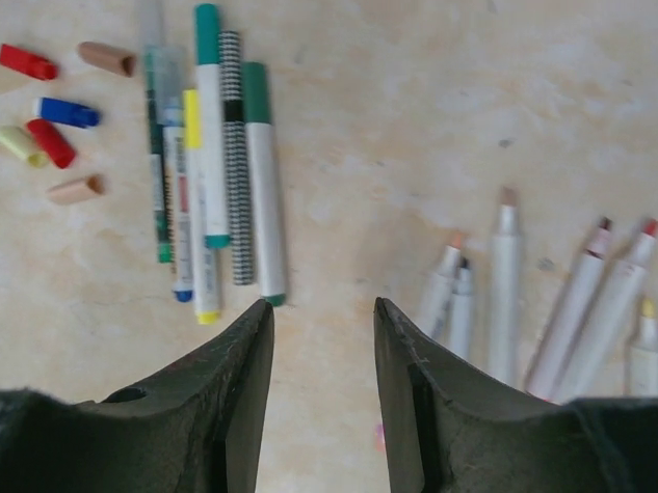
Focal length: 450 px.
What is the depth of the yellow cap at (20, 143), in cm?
25.6
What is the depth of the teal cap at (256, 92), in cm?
22.1
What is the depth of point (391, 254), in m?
0.219
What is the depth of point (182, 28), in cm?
23.9
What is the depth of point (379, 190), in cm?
21.8
